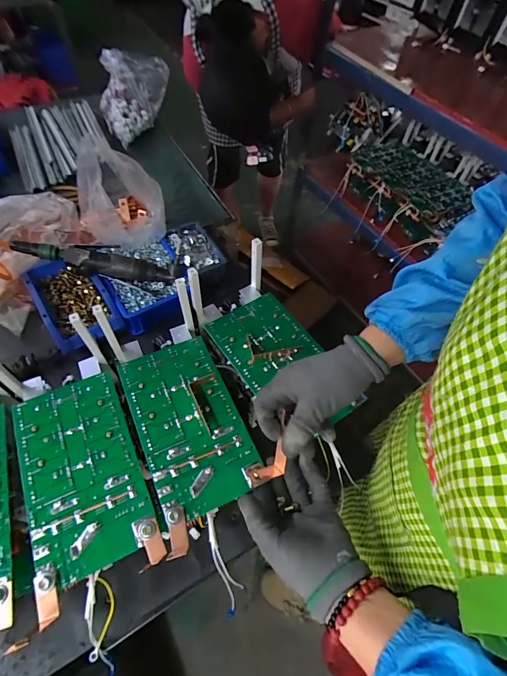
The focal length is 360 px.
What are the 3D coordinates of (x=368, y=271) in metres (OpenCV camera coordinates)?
(0.524, -0.302, 1.636)

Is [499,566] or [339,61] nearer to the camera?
[499,566]

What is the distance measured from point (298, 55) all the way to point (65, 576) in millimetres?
1407

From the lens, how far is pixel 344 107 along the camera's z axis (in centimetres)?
117.9

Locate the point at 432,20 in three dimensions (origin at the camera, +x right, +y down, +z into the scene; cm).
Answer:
(53.5, -94.8, 107.2)

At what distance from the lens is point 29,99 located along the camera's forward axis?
154.9cm

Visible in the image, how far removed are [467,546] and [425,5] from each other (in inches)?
58.24

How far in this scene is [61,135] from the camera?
102.4 cm

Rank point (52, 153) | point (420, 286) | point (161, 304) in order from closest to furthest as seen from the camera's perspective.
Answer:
point (420, 286) → point (161, 304) → point (52, 153)

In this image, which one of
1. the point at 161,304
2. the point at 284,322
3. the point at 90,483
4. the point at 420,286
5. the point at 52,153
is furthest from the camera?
the point at 52,153

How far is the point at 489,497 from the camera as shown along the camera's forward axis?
171 millimetres

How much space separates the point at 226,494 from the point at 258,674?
97.0 cm

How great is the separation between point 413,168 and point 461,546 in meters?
1.292

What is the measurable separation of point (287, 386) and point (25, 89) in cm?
187.4

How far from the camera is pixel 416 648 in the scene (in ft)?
0.849

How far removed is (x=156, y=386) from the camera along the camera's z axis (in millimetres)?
482

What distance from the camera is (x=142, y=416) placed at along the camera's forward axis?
46.0 cm

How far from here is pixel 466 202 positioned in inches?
43.62

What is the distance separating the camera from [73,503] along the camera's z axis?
0.399m

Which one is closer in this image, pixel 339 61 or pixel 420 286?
pixel 420 286

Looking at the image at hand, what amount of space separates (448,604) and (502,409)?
0.776 feet

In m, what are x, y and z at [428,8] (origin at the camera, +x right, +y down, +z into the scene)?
(0.523, -0.984, 1.072)

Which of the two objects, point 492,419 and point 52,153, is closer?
point 492,419
